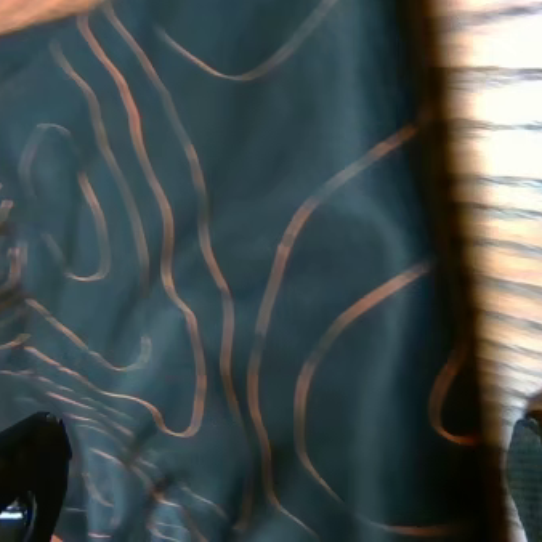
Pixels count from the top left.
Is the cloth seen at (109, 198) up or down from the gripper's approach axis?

Up.

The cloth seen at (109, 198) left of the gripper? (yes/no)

Yes.

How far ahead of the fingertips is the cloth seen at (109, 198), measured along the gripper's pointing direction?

Approximately 0.069m.

